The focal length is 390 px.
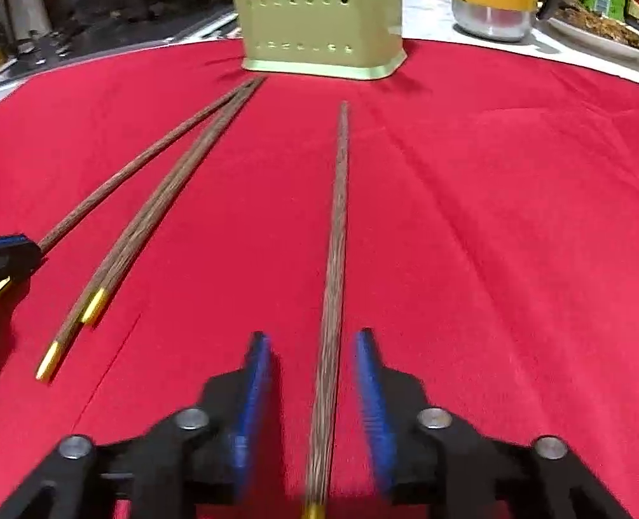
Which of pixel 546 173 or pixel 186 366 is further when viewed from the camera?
pixel 546 173

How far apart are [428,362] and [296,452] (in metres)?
0.05

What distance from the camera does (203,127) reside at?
254mm

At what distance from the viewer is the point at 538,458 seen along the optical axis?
6.4cm

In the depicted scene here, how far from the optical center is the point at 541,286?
0.470 ft

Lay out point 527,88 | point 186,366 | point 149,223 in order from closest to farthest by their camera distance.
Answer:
point 186,366, point 149,223, point 527,88

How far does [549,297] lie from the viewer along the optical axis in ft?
0.46

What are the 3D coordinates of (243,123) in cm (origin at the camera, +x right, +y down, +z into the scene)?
(-5.2, -9.3, 25.3)

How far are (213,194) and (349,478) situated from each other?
15.3 cm

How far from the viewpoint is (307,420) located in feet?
0.39

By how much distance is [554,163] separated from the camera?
0.20m

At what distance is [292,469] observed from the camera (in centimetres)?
10.8

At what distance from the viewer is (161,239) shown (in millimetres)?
182

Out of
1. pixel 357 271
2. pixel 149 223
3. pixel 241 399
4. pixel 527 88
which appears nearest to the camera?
pixel 241 399

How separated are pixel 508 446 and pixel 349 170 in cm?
16.0

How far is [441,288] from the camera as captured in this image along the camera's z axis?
149mm

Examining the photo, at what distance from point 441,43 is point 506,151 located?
204 millimetres

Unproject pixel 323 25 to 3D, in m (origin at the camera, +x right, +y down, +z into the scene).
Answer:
(0.004, -0.181, 0.265)

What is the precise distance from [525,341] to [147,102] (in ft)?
1.09

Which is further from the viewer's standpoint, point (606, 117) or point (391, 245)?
point (606, 117)

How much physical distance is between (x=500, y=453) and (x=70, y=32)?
1.07 metres

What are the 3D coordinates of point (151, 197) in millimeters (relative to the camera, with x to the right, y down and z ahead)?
(-92, -34, 199)

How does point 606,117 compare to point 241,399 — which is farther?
point 606,117
